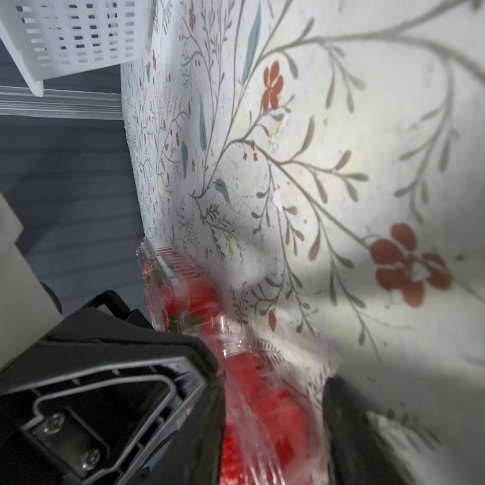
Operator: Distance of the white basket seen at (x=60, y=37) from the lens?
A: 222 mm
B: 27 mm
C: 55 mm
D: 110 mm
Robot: A
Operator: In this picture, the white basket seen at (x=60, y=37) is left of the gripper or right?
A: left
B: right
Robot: A
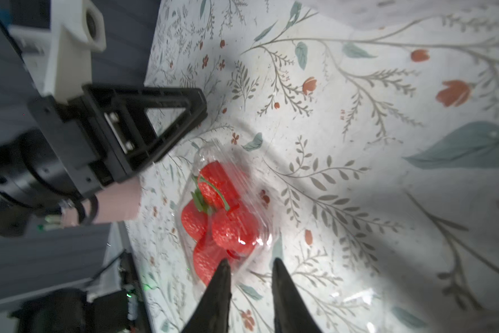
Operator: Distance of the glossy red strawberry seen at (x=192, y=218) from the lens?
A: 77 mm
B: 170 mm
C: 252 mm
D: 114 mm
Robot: B
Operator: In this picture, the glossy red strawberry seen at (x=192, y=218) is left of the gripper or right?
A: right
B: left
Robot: B
